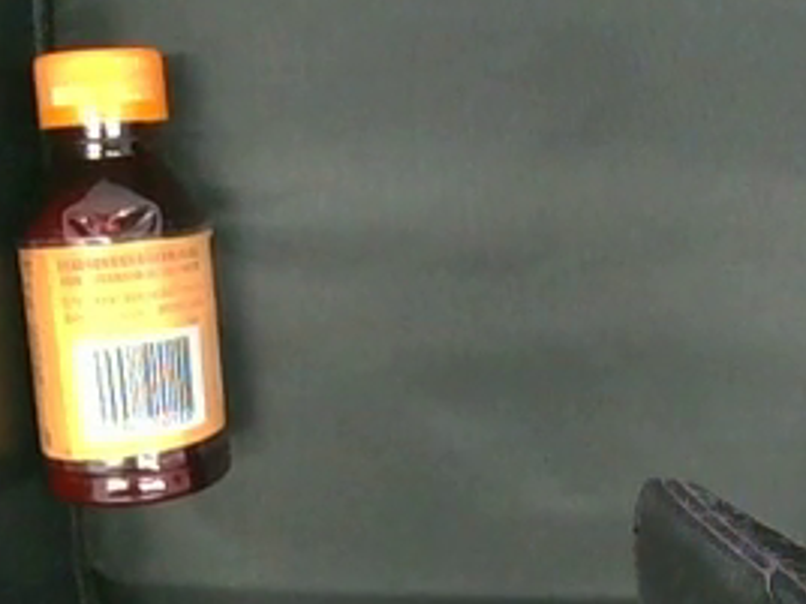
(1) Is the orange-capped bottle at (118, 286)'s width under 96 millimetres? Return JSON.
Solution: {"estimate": true}
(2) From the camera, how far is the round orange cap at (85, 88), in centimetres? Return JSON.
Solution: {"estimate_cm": 25.7}
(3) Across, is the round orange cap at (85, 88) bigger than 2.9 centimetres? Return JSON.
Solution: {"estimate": false}
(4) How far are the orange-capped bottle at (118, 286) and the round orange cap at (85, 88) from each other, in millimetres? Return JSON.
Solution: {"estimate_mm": 44}
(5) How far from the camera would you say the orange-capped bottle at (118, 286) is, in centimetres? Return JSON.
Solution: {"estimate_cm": 25.7}
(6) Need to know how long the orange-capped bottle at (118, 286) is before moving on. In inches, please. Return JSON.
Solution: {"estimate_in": 4.0}
